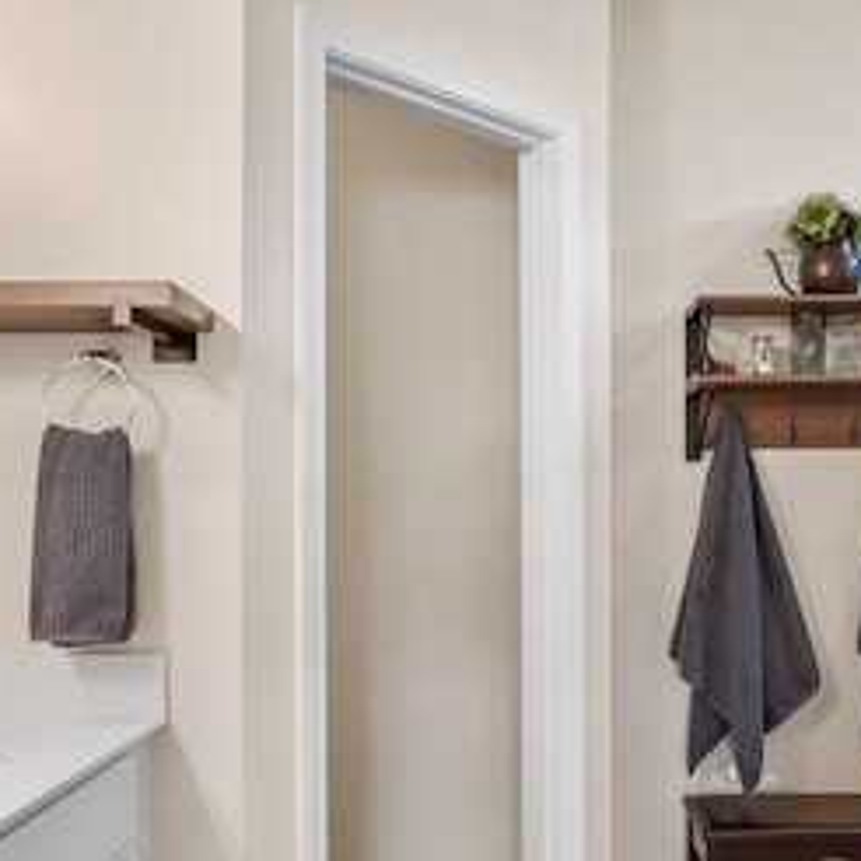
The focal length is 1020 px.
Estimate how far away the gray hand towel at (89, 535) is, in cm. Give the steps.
Opposite edges: (90, 430), (81, 647)
Real span ≈ 34.6 cm
Apparent span = √((90 − 81)² + (647 − 430)²) = 217 px
Depth = focal length × real span / apparent span = 1020 × 34.6 / 217 = 162.6 cm
